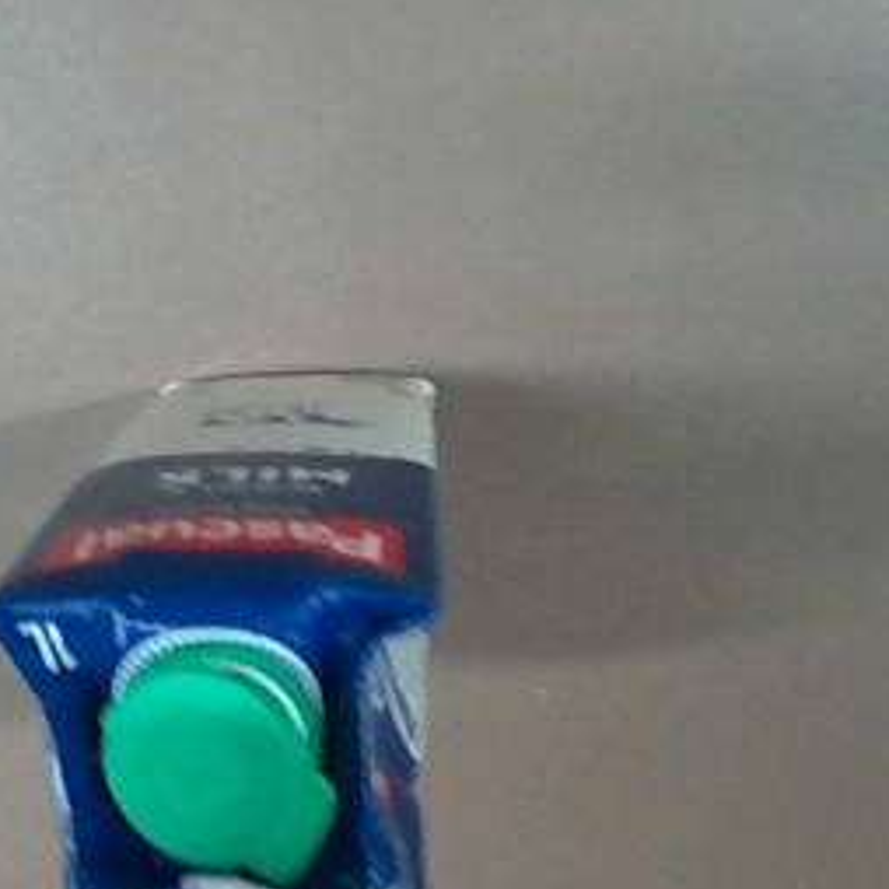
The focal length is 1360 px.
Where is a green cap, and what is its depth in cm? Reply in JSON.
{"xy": [215, 740], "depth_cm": 19.1}
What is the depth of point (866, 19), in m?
0.341
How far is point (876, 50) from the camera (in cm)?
34.3
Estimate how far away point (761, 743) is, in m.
0.408
